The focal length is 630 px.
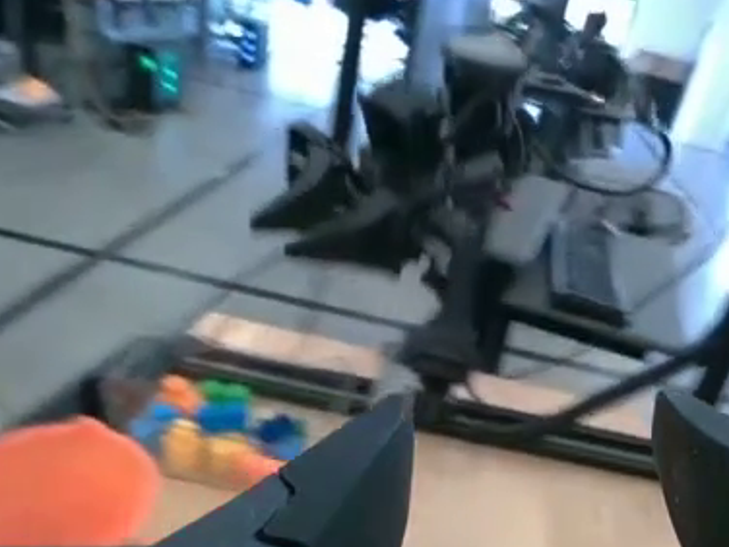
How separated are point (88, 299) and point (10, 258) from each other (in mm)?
425

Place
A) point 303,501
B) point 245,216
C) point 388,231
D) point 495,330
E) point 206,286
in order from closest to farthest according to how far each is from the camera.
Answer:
point 303,501 < point 388,231 < point 495,330 < point 206,286 < point 245,216

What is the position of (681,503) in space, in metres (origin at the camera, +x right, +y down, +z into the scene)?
(0.046, 0.034, 0.085)

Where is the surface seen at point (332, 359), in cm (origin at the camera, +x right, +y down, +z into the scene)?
(-4.6, 13.3, 98.4)

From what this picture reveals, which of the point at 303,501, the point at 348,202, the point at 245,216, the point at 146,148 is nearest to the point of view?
the point at 303,501

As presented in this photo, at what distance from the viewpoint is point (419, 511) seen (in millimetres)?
735

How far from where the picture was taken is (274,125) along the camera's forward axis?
5.02 metres

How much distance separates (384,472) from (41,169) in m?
3.91

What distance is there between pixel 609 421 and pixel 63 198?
10.034 ft

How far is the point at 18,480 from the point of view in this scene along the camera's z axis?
59.9 cm

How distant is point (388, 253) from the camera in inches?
16.88

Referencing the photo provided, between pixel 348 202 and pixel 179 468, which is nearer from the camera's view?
pixel 348 202

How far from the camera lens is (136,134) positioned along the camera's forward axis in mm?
4353

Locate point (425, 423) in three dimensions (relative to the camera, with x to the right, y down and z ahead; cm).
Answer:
(8.6, 21.0, 86.6)

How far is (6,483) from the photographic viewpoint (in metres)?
0.59

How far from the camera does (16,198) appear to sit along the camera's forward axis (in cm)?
323.4

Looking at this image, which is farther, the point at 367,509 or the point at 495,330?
the point at 495,330

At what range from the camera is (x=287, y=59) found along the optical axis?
5584 millimetres

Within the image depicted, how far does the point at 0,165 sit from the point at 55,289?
133.1 centimetres

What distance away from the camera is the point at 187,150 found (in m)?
4.23

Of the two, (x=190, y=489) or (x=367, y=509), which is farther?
(x=190, y=489)

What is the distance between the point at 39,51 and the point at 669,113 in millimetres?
4581

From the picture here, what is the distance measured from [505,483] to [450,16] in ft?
2.72
